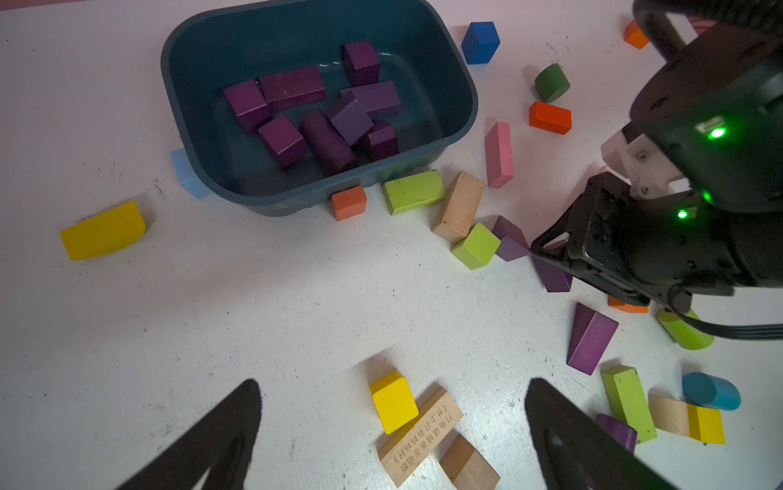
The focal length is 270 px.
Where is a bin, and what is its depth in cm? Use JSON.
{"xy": [195, 105], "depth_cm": 22.8}
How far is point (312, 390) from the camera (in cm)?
22.9
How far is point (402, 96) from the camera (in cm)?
30.9
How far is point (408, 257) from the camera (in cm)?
27.1
